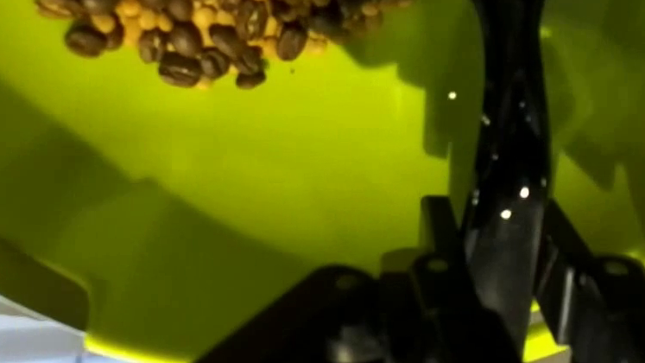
How much distance separates the camera from the spot at pixel 419,63? Answer in m. A rough figure will do. Just the number.
0.20
I'd like the distance from the camera to the spot at pixel 584,109. Answer in m. A rough figure will do. Just the number.
0.18
need distance the spot at pixel 401,98 to the spot at pixel 154,53
Answer in m. A rough figure will do. Just the number.
0.08
How far into the scene is the spot at pixel 571,180, counting from the camera? Answer in m. A rough figure will do. Just the number.
0.18
depth from camera for the spot at pixel 154,53
Answer in m. A rough figure will do. Just the number.
0.19
